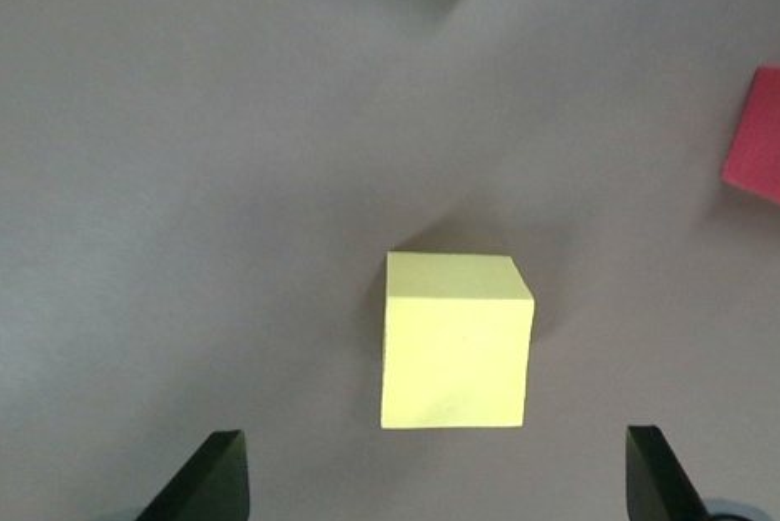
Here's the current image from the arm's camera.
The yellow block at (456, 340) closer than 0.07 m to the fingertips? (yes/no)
No.

